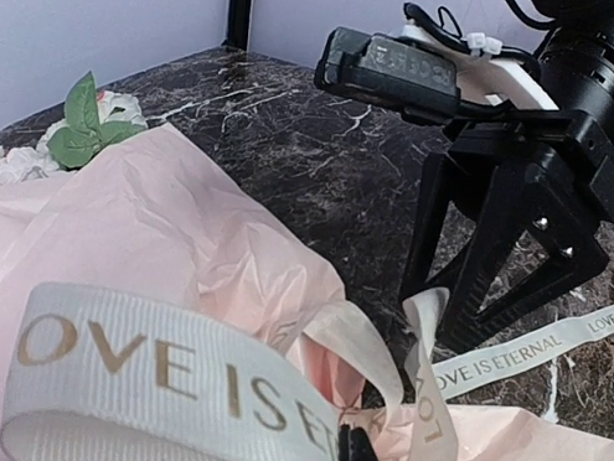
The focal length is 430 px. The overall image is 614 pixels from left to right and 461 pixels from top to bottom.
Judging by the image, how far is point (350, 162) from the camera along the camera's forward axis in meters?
0.417

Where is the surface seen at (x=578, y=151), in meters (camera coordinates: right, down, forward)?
(0.090, -0.026, 0.120)

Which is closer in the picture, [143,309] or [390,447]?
[143,309]

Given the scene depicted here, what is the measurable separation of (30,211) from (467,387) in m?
0.247

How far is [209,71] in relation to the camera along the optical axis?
584 millimetres

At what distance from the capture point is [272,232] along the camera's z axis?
217 mm

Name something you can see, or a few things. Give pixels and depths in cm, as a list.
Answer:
- ribbon (166, 386): 5.2 cm

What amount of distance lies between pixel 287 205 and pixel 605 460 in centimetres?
28.9

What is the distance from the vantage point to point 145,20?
0.566m

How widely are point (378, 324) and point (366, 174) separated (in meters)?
0.180

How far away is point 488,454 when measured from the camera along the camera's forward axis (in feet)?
0.508

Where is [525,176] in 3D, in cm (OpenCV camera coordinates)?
(7.1, -1.7, 12.6)

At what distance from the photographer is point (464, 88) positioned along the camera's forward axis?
0.151 m

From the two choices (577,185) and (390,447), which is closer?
(577,185)

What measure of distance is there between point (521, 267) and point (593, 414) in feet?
0.464

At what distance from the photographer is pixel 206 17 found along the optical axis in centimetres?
67.6

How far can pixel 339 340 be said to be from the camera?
18.0 centimetres

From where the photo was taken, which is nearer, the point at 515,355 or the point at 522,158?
the point at 522,158
